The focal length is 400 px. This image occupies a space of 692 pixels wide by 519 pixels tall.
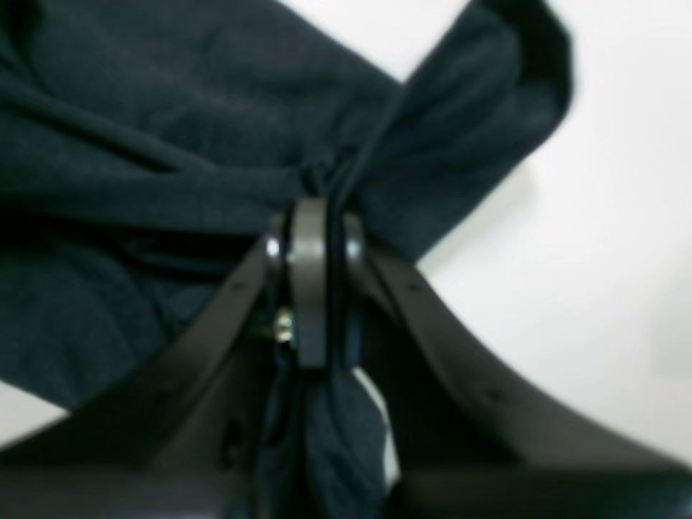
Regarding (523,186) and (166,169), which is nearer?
(166,169)

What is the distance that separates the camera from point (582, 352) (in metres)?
0.191

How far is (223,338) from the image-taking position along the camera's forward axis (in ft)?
0.228

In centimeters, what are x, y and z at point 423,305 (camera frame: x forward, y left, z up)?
(8.0, -1.5, -0.9)

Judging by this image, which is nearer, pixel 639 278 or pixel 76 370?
pixel 76 370

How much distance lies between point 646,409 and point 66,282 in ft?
0.870

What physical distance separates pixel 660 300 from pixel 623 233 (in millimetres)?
41

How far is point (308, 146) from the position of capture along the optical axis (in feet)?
0.434

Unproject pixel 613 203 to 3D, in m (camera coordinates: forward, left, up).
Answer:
(0.181, -0.119, 0.025)

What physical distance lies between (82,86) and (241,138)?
0.166 ft

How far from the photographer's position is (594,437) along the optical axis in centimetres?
5.1

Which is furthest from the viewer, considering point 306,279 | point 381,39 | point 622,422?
point 622,422

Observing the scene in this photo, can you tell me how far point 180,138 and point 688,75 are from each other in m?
0.213

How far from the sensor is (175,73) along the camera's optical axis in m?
0.124

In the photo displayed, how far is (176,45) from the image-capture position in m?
0.123

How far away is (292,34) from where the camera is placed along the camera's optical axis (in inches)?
5.06

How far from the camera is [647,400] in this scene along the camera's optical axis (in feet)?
0.669

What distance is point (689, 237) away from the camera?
192 millimetres

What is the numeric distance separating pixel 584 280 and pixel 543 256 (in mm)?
25

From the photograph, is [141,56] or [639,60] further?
[639,60]

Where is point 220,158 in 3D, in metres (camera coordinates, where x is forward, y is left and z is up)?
(0.129, 0.042, 0.033)

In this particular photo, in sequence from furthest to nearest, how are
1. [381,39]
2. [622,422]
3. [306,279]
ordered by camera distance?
[622,422] → [381,39] → [306,279]

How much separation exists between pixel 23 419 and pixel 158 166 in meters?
0.110
